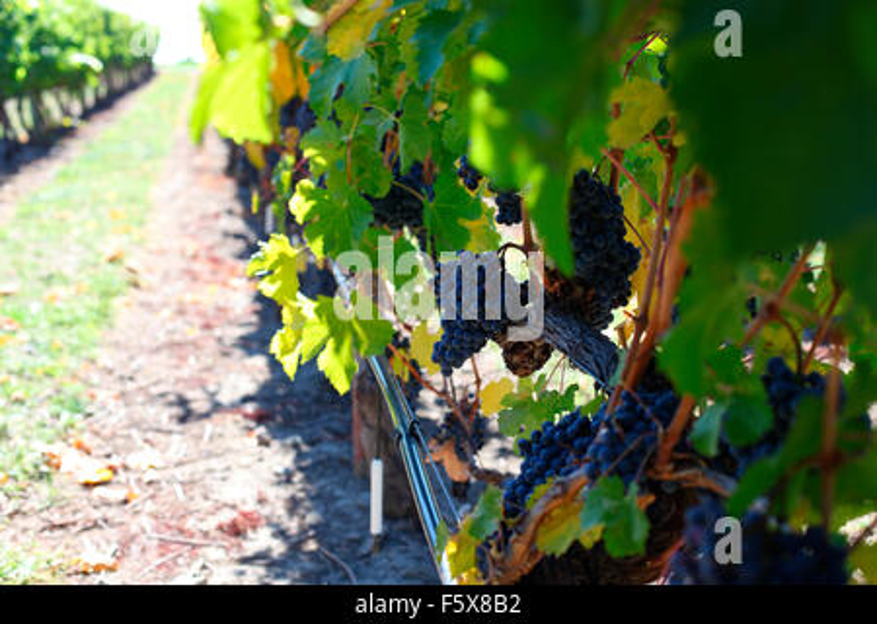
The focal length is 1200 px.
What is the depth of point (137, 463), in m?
4.129
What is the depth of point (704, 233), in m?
1.051
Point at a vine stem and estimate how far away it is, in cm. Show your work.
Pixel: (831, 435)
Endpoints: (827, 529), (835, 342)
Size in pixels = sqrt((835 - 827)^2 + (529 - 342)^2) = 187 px
Actual size: about 17.7 cm
Distance from the camera = focal length * actual size / size in pixels = 1200 * 17.7 / 187 = 113.6 cm
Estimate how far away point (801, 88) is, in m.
0.963
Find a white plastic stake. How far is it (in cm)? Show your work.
Pixel: (377, 496)
Endpoints: (377, 457), (377, 535)
Size in pixels = 535 - 457 = 78 px
Actual size: about 21.8 cm
Distance from the camera = focal length * actual size / size in pixels = 1200 * 21.8 / 78 = 335.4 cm
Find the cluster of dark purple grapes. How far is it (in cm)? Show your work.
Pixel: (757, 552)
Endpoints: (681, 548), (844, 560)
Size in pixels = sqrt((844 - 681)^2 + (560 - 548)^2) = 163 px
Actual size: about 17.3 cm
Distance from the camera = focal length * actual size / size in pixels = 1200 * 17.3 / 163 = 127.4 cm
